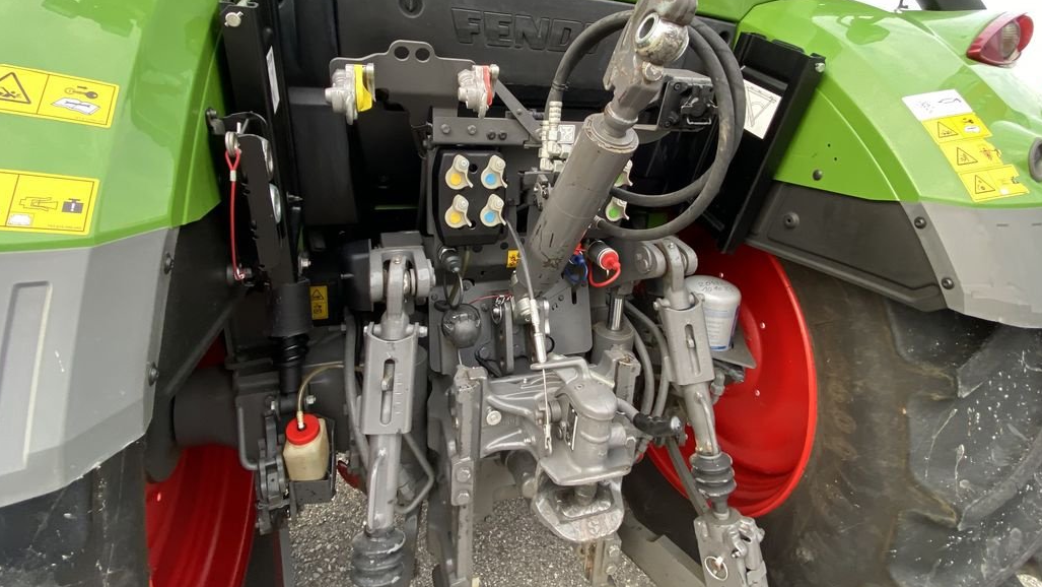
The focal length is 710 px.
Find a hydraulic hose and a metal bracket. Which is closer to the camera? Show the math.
Hydraulic hose: at (726, 121), depth: about 105.5 cm
Metal bracket: at (457, 501), depth: about 127.9 cm
Comparison: 105.5 < 127.9
Closer to the camera: hydraulic hose
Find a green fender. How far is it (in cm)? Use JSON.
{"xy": [890, 131], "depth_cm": 115.8}
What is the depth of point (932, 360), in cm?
118.4
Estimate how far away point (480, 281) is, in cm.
147.1
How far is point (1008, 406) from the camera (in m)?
1.157
